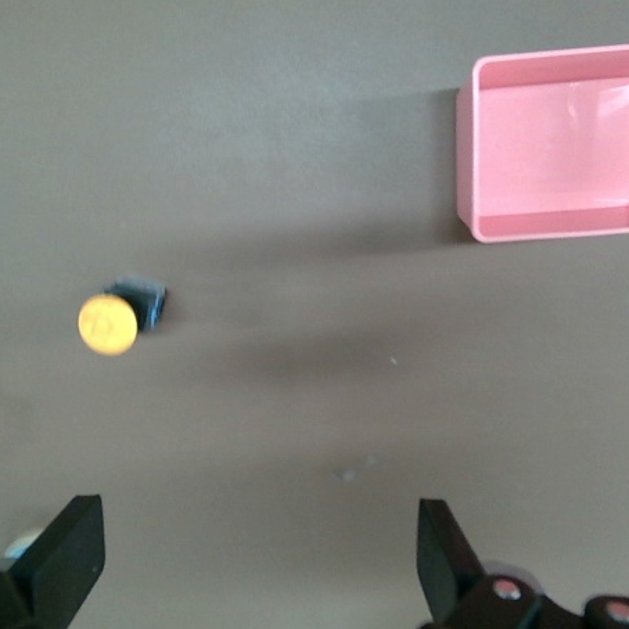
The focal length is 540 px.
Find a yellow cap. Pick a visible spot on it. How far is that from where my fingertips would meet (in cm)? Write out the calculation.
Where the fingertips would meet: pixel (266, 513), depth ≈ 16.4 cm
Yellow cap: pixel (108, 322), depth ≈ 35.2 cm
Ahead = object depth − fingertip depth = 35.2 − 16.4 = 18.8 cm
Right of the fingertips ≈ -11.6 cm
Down from the fingertips ≈ -5.7 cm
Distance = √(ahead² + right² + down²) = √(18.8² + (-11.6)² + (-5.7)²) = 22.8 cm
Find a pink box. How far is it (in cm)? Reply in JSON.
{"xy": [585, 142], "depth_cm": 38.6}
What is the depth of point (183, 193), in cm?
40.5
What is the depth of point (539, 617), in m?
0.099
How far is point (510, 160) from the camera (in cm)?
39.1
